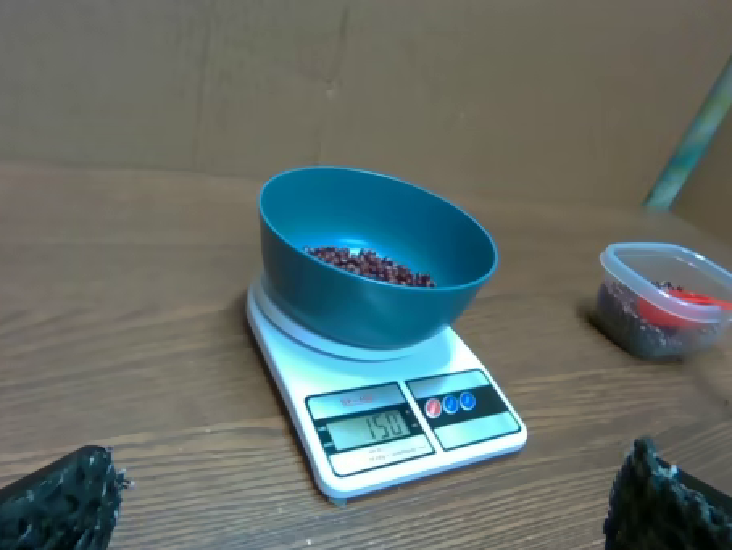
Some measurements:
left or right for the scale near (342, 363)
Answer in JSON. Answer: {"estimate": "left"}
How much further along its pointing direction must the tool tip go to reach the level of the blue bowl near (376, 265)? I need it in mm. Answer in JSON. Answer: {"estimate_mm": 324}
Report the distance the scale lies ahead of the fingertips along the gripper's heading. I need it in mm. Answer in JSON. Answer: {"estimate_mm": 220}
